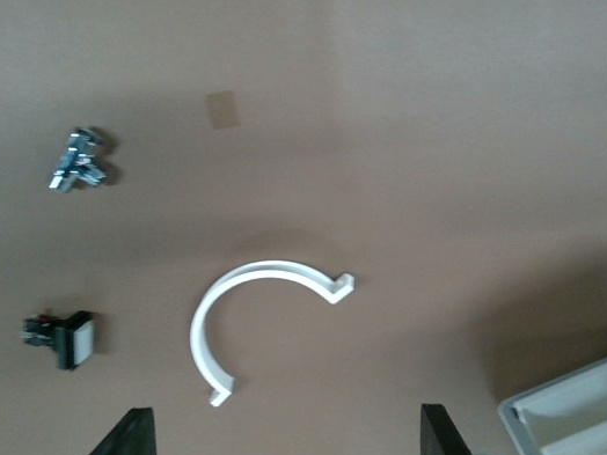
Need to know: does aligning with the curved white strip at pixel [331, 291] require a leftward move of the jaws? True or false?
false
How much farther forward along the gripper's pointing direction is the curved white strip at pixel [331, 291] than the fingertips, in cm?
26.5
